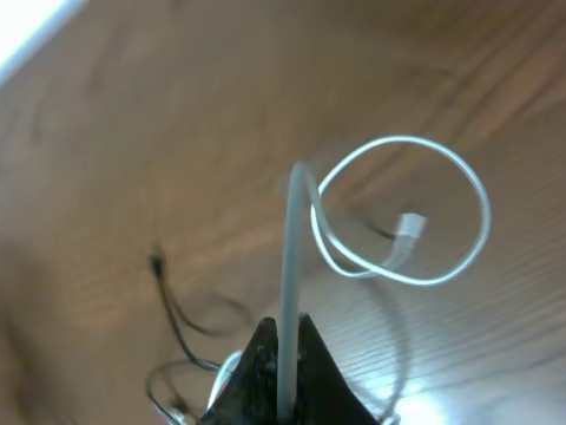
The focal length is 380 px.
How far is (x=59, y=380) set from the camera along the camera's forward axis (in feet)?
1.497

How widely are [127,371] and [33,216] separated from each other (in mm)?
227

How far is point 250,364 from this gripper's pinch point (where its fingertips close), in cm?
2.7

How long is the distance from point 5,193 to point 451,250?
1.742ft

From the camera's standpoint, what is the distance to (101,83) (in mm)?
430

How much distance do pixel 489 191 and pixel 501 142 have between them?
0.039 meters

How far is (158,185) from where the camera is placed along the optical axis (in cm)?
40.4

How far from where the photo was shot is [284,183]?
0.355 metres

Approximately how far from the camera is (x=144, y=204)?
1.347 feet

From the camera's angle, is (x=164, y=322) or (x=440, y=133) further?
(x=164, y=322)

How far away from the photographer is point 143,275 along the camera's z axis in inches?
16.22

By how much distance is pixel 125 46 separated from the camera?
0.417m

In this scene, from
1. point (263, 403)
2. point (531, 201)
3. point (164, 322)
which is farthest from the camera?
point (164, 322)

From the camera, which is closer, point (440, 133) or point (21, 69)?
point (440, 133)

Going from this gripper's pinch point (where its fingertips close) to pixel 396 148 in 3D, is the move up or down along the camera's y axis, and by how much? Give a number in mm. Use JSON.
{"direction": "up", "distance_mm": 88}

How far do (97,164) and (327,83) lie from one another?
0.905 feet

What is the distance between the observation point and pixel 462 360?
0.304 meters

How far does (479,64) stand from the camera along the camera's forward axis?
298 millimetres

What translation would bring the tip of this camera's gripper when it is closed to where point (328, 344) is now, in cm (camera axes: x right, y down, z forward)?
(4.2, 8.2, 24.6)

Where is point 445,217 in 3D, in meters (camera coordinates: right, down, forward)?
(0.129, 0.004, 0.308)

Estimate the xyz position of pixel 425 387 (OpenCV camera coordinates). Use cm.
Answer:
(11.6, 14.3, 31.3)

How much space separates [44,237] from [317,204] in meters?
0.350

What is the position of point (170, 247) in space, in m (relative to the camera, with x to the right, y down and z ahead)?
(-0.118, 0.036, 0.400)

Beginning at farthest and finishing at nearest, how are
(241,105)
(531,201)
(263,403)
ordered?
(241,105) → (531,201) → (263,403)

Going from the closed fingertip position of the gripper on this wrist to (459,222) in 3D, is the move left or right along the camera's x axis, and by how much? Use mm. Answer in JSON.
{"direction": "right", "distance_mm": 141}

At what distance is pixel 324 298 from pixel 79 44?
0.401 metres

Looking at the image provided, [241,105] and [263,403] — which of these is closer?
[263,403]
